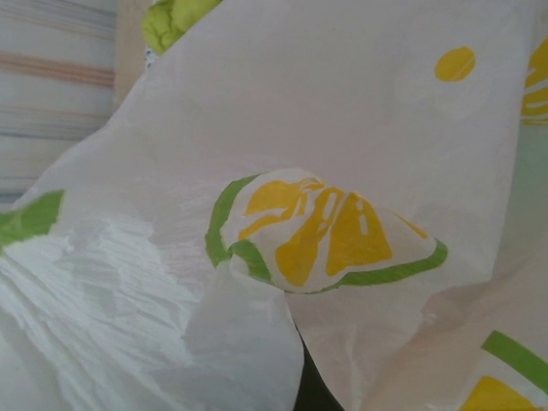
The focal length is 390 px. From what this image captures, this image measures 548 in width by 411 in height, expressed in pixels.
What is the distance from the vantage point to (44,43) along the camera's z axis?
0.644 meters

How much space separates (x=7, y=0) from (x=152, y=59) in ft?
0.988

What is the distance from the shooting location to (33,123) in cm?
65.8

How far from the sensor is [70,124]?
69.7 cm

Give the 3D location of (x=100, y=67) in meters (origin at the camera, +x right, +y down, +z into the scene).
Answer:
(-0.327, -0.260, 0.707)

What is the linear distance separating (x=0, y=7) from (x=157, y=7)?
1.307ft

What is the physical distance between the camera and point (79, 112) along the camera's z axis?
2.304 ft

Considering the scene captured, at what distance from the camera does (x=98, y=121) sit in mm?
725

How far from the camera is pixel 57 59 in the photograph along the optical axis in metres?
0.661

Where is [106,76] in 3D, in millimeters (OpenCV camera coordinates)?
(-319, -245, 717)

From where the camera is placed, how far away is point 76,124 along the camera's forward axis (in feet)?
2.306

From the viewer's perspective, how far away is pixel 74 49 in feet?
2.214

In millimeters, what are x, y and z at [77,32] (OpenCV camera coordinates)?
(-352, -310, 671)

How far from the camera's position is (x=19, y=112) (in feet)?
2.104

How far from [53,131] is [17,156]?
73mm
